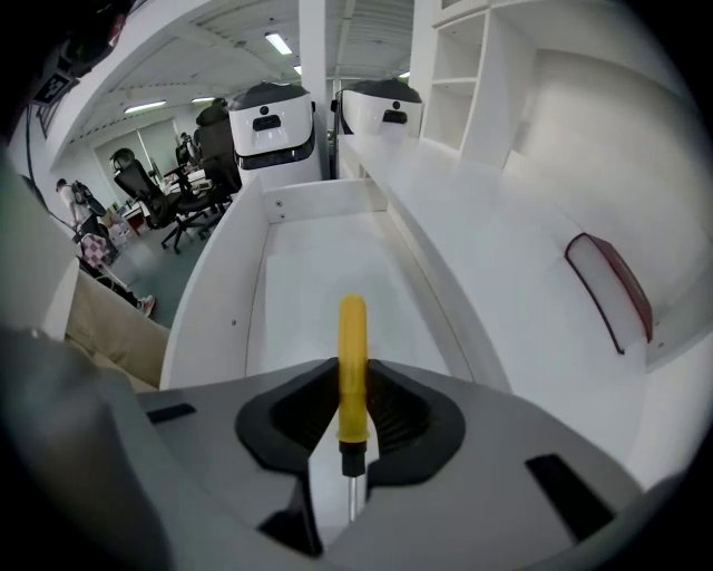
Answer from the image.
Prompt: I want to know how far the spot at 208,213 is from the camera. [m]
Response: roughly 1.469m

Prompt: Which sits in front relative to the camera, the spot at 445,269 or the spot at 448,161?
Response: the spot at 445,269

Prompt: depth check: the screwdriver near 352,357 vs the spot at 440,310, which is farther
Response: the spot at 440,310

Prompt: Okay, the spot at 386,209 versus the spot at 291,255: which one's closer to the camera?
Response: the spot at 291,255

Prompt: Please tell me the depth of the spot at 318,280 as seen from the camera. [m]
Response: roughly 0.255m

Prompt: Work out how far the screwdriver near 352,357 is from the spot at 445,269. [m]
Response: roughly 0.096m

